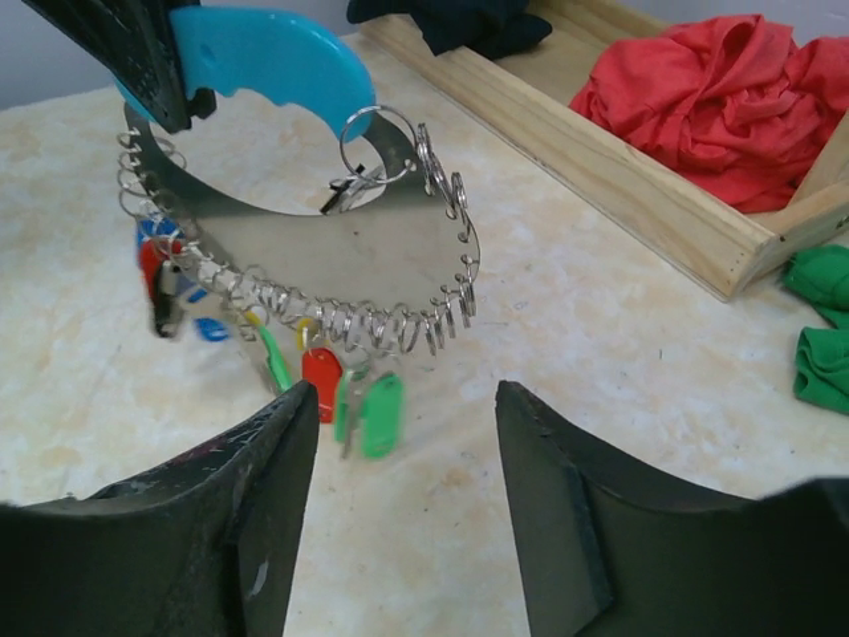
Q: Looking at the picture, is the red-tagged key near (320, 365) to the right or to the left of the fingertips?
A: Left
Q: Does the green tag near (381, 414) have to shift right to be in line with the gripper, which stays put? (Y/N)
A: Y
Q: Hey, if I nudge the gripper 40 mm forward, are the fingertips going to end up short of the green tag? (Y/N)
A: Y
